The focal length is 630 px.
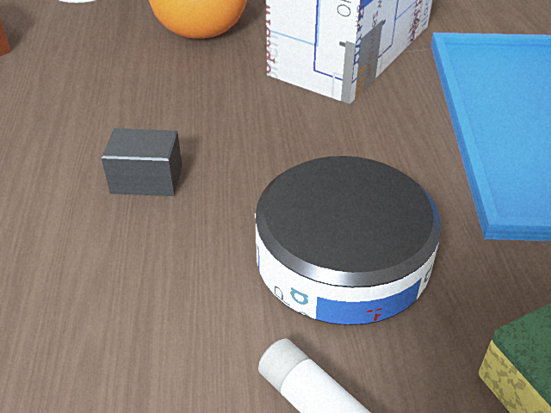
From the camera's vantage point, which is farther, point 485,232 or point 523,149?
point 523,149

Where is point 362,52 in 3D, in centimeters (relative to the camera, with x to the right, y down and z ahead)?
(5.5, -9.7, 39.3)

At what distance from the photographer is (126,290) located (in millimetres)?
296

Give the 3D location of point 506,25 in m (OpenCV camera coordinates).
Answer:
(0.180, -0.141, 0.488)

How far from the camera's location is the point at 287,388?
244mm

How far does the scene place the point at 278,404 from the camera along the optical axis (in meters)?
0.253

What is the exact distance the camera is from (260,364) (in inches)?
9.94

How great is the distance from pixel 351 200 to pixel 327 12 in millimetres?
143

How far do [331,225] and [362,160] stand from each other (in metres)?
0.050

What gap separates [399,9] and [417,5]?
1.46 inches

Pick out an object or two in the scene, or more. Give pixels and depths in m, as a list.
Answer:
- can (346,239): 0.272 m

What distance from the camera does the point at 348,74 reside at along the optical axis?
395mm

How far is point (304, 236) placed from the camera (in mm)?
274

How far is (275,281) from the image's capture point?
0.281 metres

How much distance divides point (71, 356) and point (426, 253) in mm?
159

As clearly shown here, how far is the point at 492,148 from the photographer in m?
0.370

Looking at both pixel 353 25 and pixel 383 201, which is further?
pixel 353 25

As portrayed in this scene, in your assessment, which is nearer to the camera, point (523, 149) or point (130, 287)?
point (130, 287)
